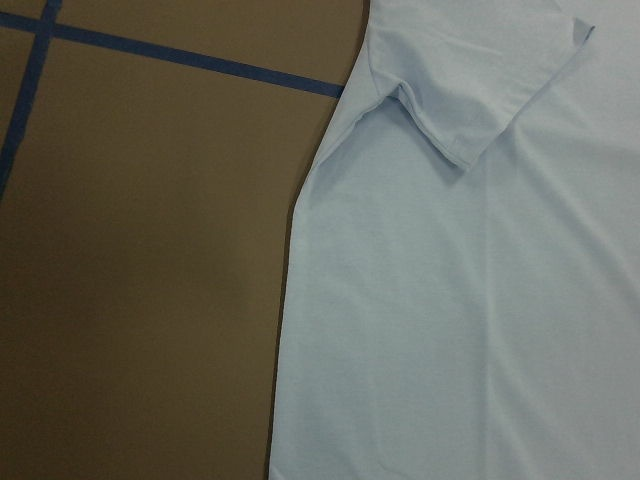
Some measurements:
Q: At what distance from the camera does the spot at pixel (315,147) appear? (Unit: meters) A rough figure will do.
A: 0.31 m.
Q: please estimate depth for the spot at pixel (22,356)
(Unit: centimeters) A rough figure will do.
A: 26 cm.
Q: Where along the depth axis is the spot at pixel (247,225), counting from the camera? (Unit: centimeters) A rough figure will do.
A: 30 cm.
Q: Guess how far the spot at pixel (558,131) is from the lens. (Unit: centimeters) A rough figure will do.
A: 35 cm.
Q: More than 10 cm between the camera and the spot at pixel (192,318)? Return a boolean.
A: True
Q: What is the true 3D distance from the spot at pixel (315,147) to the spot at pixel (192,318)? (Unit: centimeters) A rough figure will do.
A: 14 cm.
